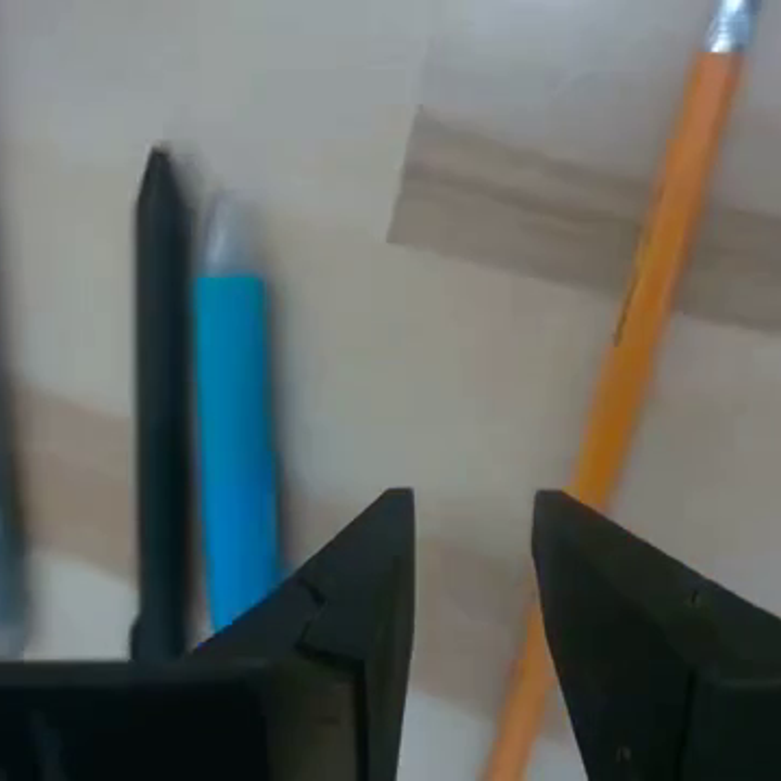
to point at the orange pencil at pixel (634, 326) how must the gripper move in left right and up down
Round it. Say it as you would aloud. Right three centimetres and up two centimetres
